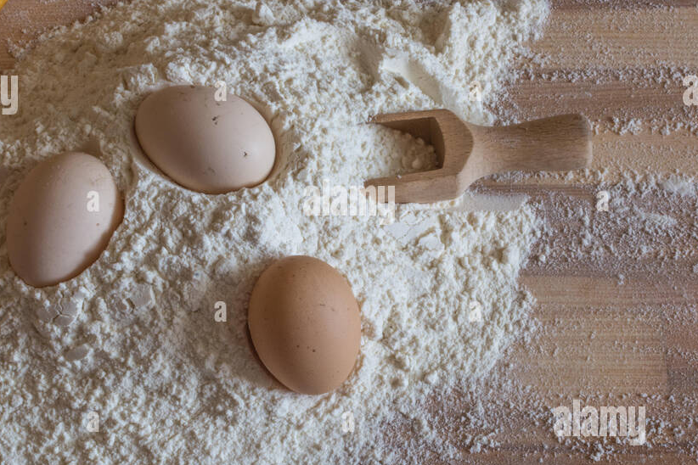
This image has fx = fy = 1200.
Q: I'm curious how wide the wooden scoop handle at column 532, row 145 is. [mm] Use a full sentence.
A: From the image, the width of the wooden scoop handle at column 532, row 145 is estimated at 21 mm.
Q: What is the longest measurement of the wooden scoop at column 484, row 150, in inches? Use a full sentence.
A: The object referred to as the wooden scoop at column 484, row 150 is roughly 3.7 in long.
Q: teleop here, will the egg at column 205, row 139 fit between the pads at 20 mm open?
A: No.
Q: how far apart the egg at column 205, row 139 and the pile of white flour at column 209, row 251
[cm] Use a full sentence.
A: The pile of white flour at column 209, row 251 lies at a distance from the egg at column 205, row 139 of about 4.2 cm.
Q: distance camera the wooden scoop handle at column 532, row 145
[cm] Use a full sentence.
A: Looking through the camera, the wooden scoop handle at column 532, row 145 is about 49.1 cm away.
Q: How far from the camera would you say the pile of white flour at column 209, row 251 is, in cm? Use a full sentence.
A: The estimated depth of the pile of white flour at column 209, row 251 from the camera is 44.6 cm.
